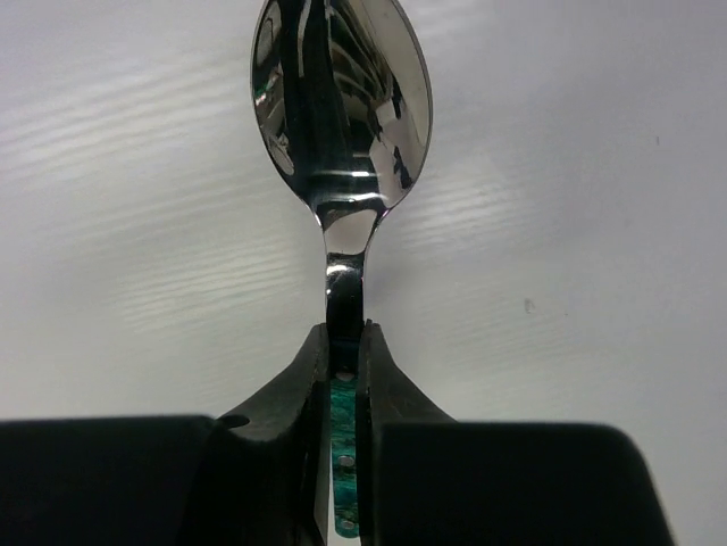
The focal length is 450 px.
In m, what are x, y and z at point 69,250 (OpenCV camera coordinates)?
(-0.110, -0.009, 0.165)

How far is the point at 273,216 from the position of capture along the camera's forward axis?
0.528 feet

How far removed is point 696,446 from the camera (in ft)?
0.712

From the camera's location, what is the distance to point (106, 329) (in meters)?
0.181

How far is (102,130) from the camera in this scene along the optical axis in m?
0.147

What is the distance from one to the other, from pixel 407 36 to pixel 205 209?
9.0cm

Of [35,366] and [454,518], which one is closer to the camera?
[454,518]

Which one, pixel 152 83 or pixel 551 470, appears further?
pixel 152 83

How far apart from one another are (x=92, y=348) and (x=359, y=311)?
0.124m

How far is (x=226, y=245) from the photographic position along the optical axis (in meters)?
0.166

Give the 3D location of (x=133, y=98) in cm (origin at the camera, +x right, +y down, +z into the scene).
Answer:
(-7.4, -5.7, 14.2)

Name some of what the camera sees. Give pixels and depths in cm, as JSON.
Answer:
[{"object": "teal-handled spoon", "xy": [342, 108], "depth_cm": 11.6}]

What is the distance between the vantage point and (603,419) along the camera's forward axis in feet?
0.683

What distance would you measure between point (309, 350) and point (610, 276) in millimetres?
126

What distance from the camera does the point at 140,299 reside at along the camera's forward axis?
175 millimetres

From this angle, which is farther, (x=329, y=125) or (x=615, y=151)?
(x=615, y=151)

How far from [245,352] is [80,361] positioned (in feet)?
0.231

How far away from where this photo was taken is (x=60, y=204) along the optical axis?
0.157 metres
